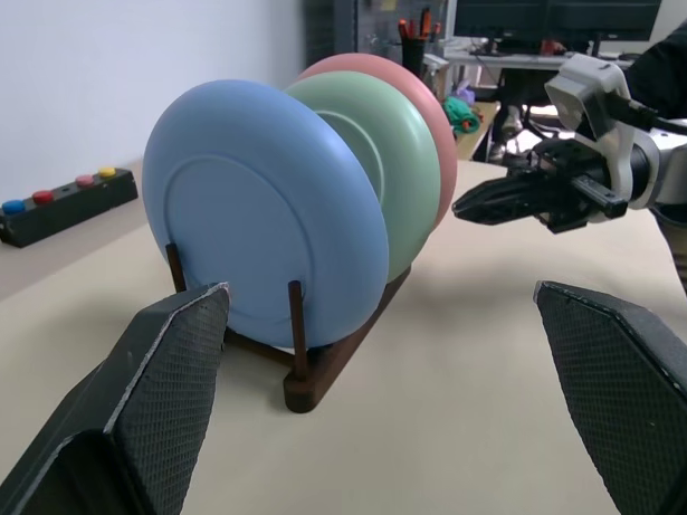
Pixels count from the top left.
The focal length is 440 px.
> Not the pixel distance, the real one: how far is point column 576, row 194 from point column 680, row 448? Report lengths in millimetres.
304 mm
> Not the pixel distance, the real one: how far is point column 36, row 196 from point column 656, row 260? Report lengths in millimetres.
707 mm
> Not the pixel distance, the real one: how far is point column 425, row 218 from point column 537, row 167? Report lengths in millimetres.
104 mm
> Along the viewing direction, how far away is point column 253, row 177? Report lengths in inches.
9.6 in
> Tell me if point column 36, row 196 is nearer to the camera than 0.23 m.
no
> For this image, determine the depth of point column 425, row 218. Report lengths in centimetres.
32.3 cm
